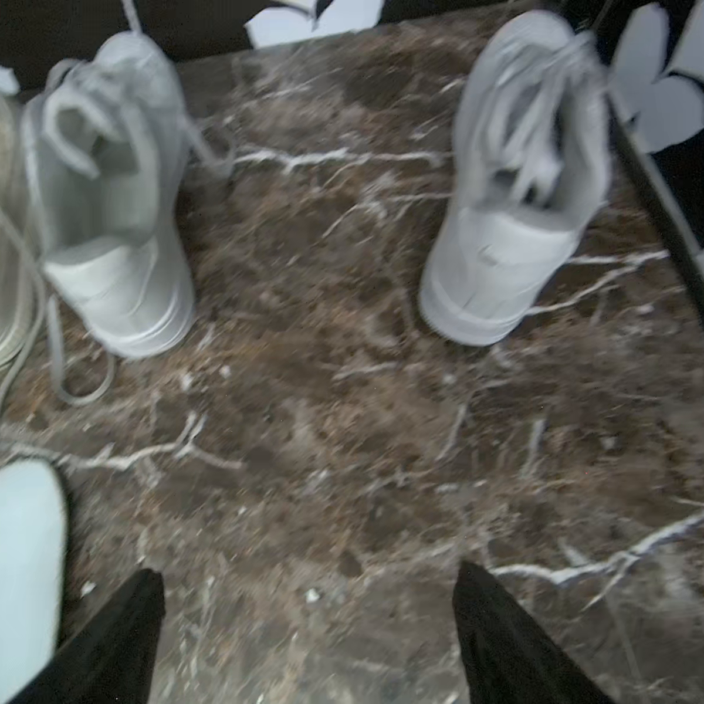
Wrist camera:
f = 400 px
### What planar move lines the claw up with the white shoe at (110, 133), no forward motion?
119 mm to the left and 97 mm up

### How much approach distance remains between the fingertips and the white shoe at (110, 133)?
210 mm

